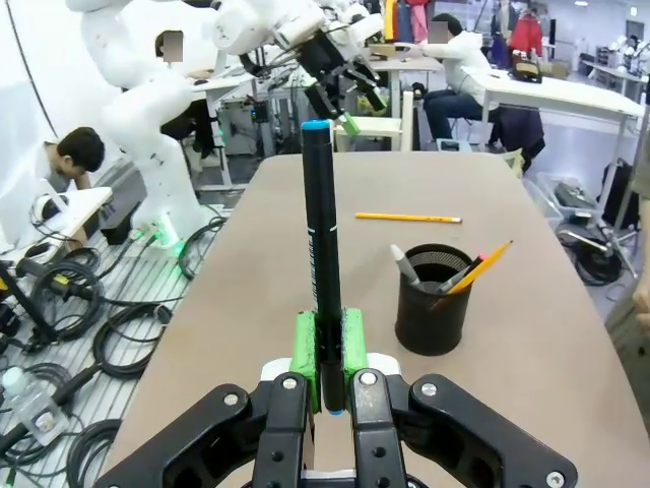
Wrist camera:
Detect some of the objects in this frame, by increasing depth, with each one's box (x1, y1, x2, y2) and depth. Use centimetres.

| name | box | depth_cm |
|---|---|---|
| yellow pencil | [448, 241, 513, 294] | 33.8 |
| gray marker | [390, 245, 424, 291] | 35.9 |
| black mesh pen cup | [395, 244, 472, 356] | 37.1 |
| clear plastic bottle | [2, 367, 69, 446] | 39.1 |
| white table | [2, 187, 113, 263] | 95.8 |
| white table | [466, 70, 644, 210] | 150.1 |
| white chair | [335, 92, 413, 151] | 159.9 |
| black bag | [602, 159, 639, 229] | 173.2 |
| clear plastic bin | [521, 179, 564, 231] | 194.8 |
| white table | [370, 57, 443, 118] | 203.2 |
| white table | [192, 72, 254, 191] | 220.6 |
| clear plastic bin | [536, 173, 602, 221] | 223.1 |
| red jacket | [510, 13, 542, 56] | 401.3 |

